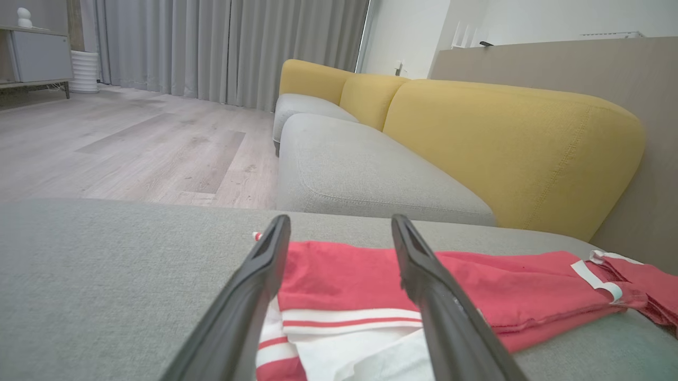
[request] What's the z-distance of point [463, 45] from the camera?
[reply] 5.4 ft
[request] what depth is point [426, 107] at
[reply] 3.9 ft
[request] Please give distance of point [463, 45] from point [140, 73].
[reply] 10.8 ft
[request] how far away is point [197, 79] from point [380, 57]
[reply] 6.9 ft
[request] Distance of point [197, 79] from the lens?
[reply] 9.8 ft
